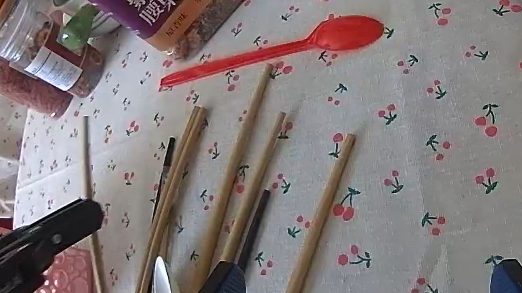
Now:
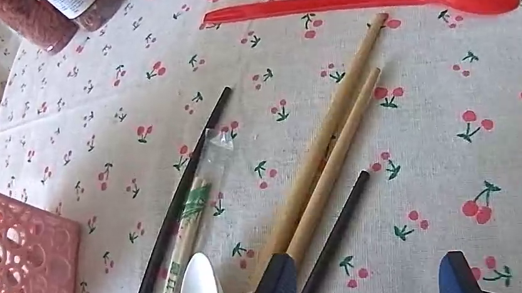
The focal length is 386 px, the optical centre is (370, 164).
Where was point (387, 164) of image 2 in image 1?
[281, 182]
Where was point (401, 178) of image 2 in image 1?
[291, 192]
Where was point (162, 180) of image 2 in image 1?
[144, 212]
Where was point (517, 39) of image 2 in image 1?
[379, 64]
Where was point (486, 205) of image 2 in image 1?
[349, 205]
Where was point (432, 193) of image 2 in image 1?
[311, 201]
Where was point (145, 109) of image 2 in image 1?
[128, 159]
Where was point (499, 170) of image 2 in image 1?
[359, 177]
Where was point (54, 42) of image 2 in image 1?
[56, 109]
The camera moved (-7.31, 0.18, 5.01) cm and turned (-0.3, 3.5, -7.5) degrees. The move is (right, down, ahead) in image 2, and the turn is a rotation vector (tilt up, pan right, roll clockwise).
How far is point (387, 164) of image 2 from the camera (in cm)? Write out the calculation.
Same point in image 1: (281, 182)
Lens distortion: small
With the camera's turn undone = (281, 182) rotated by (0.3, -3.5, 7.5) degrees = (254, 167)
Disparity in x = 254 - 387 = -133 px
Pixels from centre = 254 - 370 = -116 px
Depth = (focal length * move right - pixels from centre * move ahead) / disparity = (386 * (-7.31) - (-116) * 5.01) / (-133) = (-2821.66 - (-581.16)) / (-133) = -2240.5 / (-133) = 16.8 cm
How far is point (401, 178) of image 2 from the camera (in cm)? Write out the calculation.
Same point in image 1: (291, 192)
Lens distortion: small
With the camera's turn undone = (291, 192) rotated by (0.3, -3.5, 7.5) degrees = (263, 178)
Disparity in x = 263 - 401 = -138 px
Pixels from centre = 263 - 370 = -107 px
Depth = (focal length * move right - pixels from centre * move ahead) / disparity = (386 * (-7.31) - (-107) * 5.01) / (-138) = (-2821.66 - (-536.07)) / (-138) = -2285.59 / (-138) = 16.6 cm
